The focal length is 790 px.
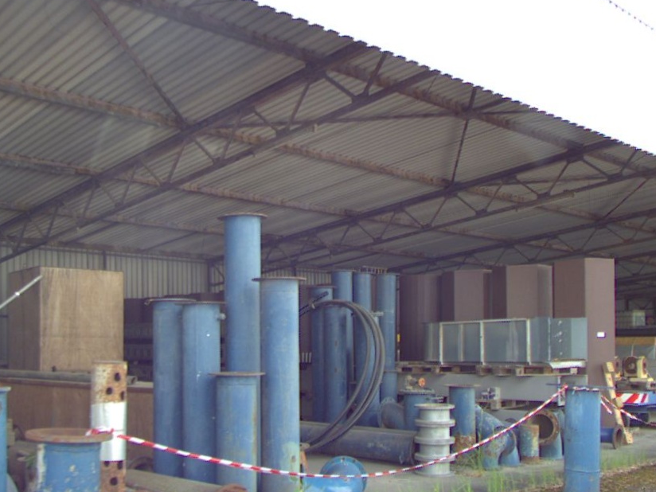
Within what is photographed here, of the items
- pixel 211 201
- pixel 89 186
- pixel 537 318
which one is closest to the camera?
pixel 537 318

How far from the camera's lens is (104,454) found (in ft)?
25.3

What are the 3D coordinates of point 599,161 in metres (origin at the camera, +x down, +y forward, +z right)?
(-1.51, 16.49, 5.09)

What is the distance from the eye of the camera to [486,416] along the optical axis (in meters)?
9.99

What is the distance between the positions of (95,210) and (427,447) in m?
11.3

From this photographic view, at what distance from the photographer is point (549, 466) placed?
866 cm

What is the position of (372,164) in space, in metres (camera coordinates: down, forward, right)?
(-1.56, 16.55, 0.85)

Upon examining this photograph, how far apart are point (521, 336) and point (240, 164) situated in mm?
6640

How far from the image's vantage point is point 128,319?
2044 cm

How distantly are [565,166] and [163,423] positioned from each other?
14373 mm

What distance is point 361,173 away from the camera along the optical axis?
17571mm

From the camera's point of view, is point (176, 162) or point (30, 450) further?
point (176, 162)

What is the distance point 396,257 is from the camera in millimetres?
28450

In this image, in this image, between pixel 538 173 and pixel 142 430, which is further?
pixel 538 173

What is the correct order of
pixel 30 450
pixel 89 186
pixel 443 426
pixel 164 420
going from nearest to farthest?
pixel 164 420 → pixel 30 450 → pixel 443 426 → pixel 89 186

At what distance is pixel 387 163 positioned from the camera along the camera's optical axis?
16.9 m

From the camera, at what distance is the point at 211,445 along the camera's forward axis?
245 inches

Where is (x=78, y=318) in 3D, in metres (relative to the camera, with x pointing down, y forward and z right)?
(1.18, 13.20, -4.31)

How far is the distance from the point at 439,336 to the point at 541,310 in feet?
5.63

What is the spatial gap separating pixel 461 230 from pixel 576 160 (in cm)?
643

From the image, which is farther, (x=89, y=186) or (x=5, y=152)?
(x=89, y=186)

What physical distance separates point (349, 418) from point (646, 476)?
3.27 m

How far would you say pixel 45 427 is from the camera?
12.4 ft
